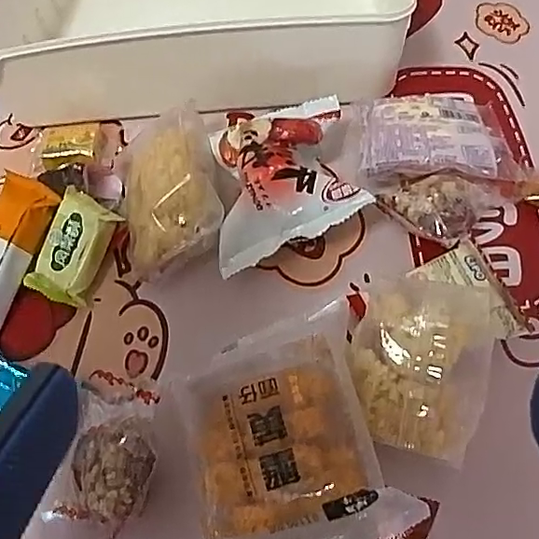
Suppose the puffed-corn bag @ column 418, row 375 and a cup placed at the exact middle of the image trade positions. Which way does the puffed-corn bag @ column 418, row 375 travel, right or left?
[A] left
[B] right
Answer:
[A] left
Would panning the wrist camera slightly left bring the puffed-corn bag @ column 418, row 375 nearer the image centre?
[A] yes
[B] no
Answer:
[B] no
